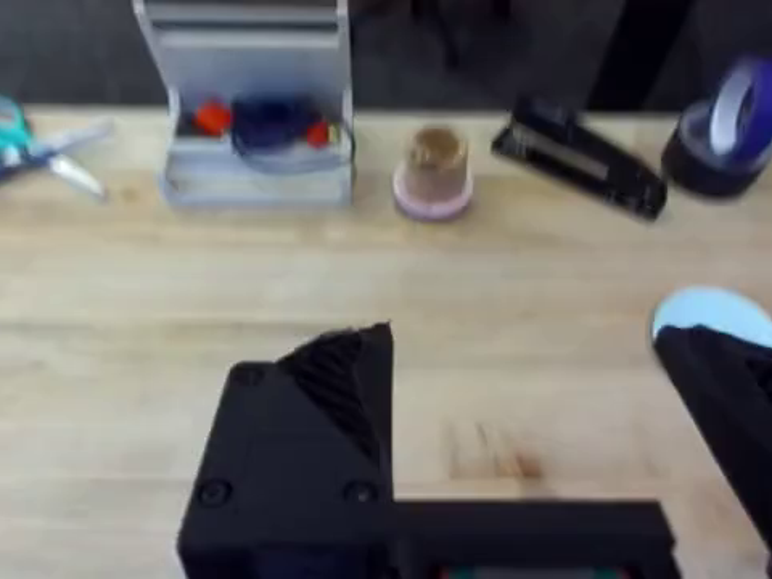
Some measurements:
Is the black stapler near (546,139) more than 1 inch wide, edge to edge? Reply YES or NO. YES
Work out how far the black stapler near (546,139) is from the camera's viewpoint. 58.5 centimeters
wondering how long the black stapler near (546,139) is 16.7 centimeters
